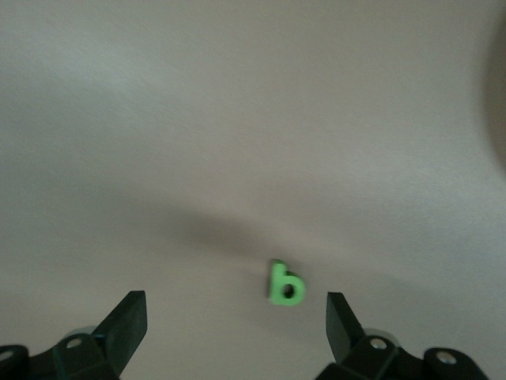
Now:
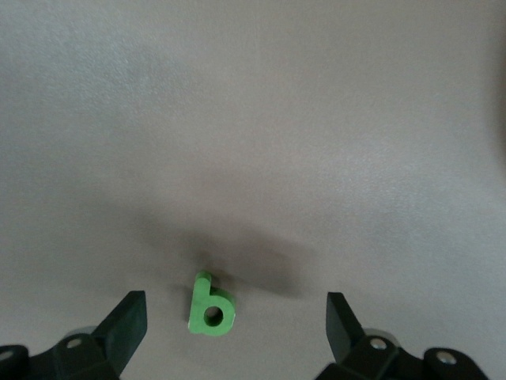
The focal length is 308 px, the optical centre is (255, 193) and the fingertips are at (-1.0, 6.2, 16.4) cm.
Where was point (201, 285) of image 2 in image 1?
[277, 269]
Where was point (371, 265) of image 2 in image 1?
[401, 246]
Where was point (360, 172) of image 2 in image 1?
[385, 177]
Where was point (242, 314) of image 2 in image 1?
[310, 288]
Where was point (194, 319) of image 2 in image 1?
[274, 294]
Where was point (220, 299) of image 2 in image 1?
[292, 278]
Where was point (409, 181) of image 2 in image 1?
[424, 181]
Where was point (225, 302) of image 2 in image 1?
[296, 280]
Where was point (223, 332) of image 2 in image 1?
[297, 303]
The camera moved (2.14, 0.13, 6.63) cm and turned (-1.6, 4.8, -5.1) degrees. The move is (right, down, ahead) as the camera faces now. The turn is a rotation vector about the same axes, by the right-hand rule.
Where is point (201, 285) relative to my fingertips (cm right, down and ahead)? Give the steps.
Match in image 1: (277, 269)
Lens distortion: small
Corrected for the turn = (277, 269) rotated by (1.6, -4.8, 5.1) degrees = (245, 260)
Shift in x = 245 − 201 = 44 px
Pixels from centre = 245 − 255 = -10 px
Depth = (focal length × move right − pixels from centre × move ahead) / shift = (308 × 2.14 − (-10) × 6.63) / 44 = (659.12 − (-66.3)) / 44 = 725.42 / 44 = 16.5 cm
Right of the camera = (x − centre x) × depth / focal length = (201 − 255) × 16.5 / 308 = -2.9 cm
Down from the camera = (y − centre y) × depth / focal length = (285 − 193) × 16.5 / 308 = 4.9 cm
From the fingertips = (right, down, depth) − fingertips = (-2.9, 4.9, 16.5) − (-1.0, 6.2, 16.4) = (-1.9, -1.3, 0.1) cm
Between the fingers? maybe
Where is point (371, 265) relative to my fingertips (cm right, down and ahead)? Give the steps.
Match in image 1: (401, 246)
Lens distortion: small
Corrected for the turn = (401, 246) rotated by (1.6, -4.8, 5.1) degrees = (365, 247)
Shift in y = 247 − 265 = -18 px
Pixels from centre = 247 − 193 = 54 px
Depth = (focal length × move down − pixels from centre × move ahead) / shift = (308 × 0.13 − 54 × 6.63) / (-18) = (40.04 − 358.02) / (-18) = -317.98 / (-18) = 17.7 cm
Right of the camera = (x − centre x) × depth / focal length = (371 − 255) × 17.7 / 308 = 6.7 cm
Down from the camera = (y − centre y) × depth / focal length = (265 − 193) × 17.7 / 308 = 4.1 cm
From the fingertips = (right, down, depth) − fingertips = (6.7, 4.1, 17.7) − (-1.0, 6.2, 16.4) = (7.7, -2.1, 1.3) cm
Between the fingers? no
